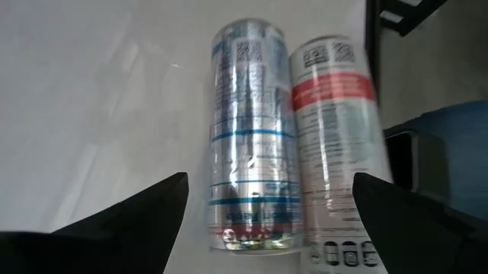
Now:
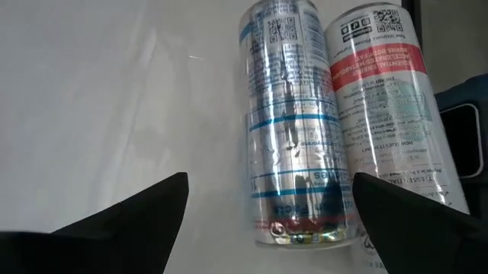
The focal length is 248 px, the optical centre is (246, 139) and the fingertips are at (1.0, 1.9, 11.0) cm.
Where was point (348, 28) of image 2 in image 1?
[309, 55]
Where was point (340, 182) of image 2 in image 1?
[291, 194]
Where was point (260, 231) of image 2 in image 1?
[213, 237]
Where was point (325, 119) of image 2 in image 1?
[281, 136]
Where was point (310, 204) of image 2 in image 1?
[260, 213]
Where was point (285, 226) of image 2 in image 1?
[235, 233]
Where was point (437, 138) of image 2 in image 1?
[378, 159]
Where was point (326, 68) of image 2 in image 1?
[288, 89]
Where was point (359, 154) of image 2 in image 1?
[311, 170]
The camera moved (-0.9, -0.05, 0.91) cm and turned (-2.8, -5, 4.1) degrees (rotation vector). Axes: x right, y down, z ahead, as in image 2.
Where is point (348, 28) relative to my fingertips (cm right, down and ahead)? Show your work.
In image 1: (309, 55)
Lens distortion: small
With the camera's turn undone = (309, 55) rotated by (2.8, 5, -4.1) degrees = (327, 34)
Parallax in x = 327 - 348 = -21 px
Pixels from centre = 327 - 246 = 81 px
Depth = (focal length × move right - pixels from centre × move ahead) / parallax = (248 × (-0.9) - 81 × 0.91) / (-21) = (-223.2 - 73.71) / (-21) = -296.91 / (-21) = 14.1 cm
Right of the camera = (x - centre x) × depth / focal length = (348 - 246) × 14.1 / 248 = 5.8 cm
Down from the camera = (y - centre y) × depth / focal length = (28 - 139) × 14.1 / 248 = -6.3 cm
Offset = (right, down, depth) - fingertips = (5.8, -6.3, 14.1) - (1.0, 1.9, 11.0) = (4.8, -8.2, 3.1) cm
Between the fingers? no
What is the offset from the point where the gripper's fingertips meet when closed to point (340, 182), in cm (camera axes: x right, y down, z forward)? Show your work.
In image 1: (291, 194)
Lens distortion: small
With the camera's turn undone = (291, 194) rotated by (2.8, 5, -4.1) degrees = (317, 178)
Parallax in x = 317 - 340 = -23 px
Pixels from centre = 317 - 246 = 71 px
Depth = (focal length × move right - pixels from centre × move ahead) / parallax = (248 × (-0.9) - 71 × 0.91) / (-23) = (-223.2 - 64.61) / (-23) = -287.81 / (-23) = 12.5 cm
Right of the camera = (x - centre x) × depth / focal length = (340 - 246) × 12.5 / 248 = 4.7 cm
Down from the camera = (y - centre y) × depth / focal length = (182 - 139) × 12.5 / 248 = 2.2 cm
Offset = (right, down, depth) - fingertips = (4.7, 2.2, 12.5) - (1.0, 1.9, 11.0) = (3.7, 0.3, 1.5) cm
Between the fingers? maybe
